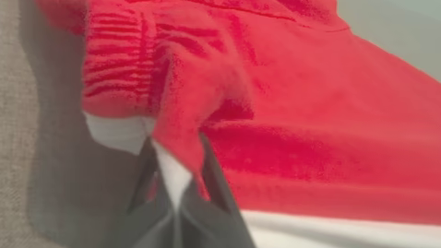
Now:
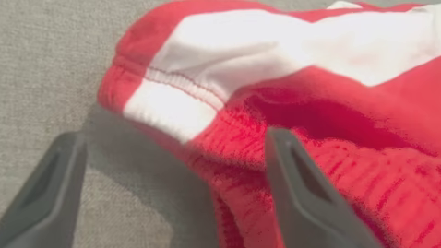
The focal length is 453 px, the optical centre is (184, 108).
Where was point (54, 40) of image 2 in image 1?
out of view
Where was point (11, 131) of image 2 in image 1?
out of view
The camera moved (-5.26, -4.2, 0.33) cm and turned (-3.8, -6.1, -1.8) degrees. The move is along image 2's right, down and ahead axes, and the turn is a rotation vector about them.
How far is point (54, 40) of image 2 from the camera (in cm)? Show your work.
In image 1: out of view, so can't triangulate
Depth by eye ~ 17.4 cm
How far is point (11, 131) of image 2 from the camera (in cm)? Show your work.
In image 1: out of view, so can't triangulate
Depth by eye ~ 14.2 cm
